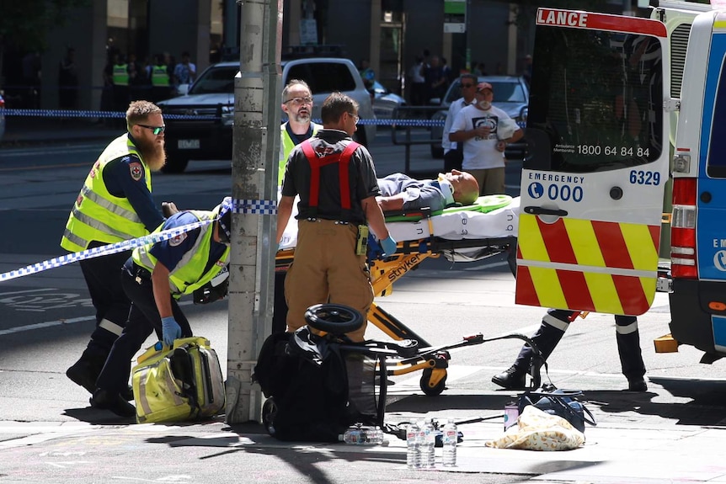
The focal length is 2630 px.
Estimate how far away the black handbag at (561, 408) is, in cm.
1310.9
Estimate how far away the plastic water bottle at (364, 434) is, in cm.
1303.1
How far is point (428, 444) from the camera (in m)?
11.992
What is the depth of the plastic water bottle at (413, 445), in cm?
1203.9
